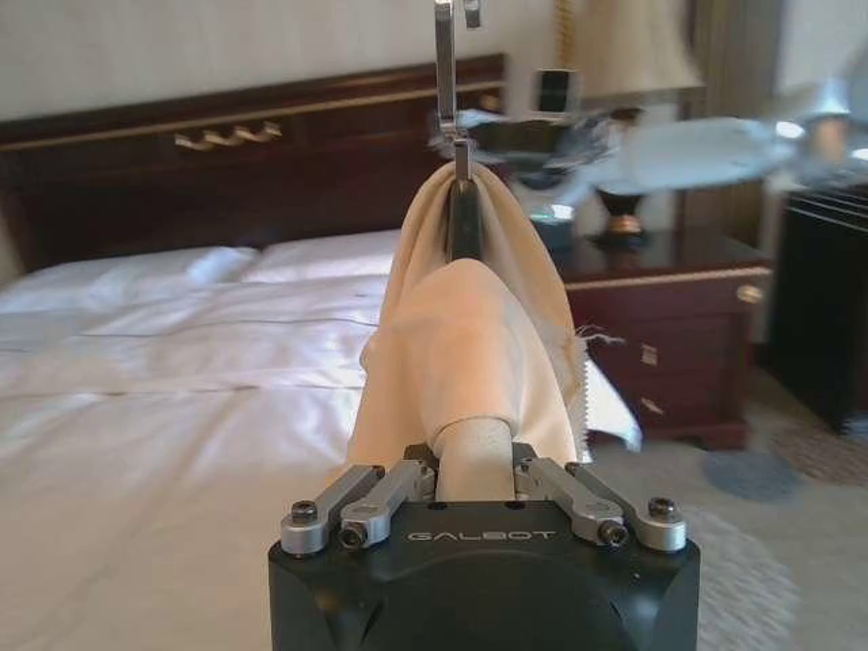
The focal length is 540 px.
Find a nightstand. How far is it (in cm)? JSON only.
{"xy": [680, 297], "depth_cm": 145.2}
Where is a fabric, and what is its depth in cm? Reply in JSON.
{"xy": [110, 284], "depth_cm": 171.9}
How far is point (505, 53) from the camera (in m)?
1.700
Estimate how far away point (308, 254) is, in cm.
165.6
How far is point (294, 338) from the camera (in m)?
1.055
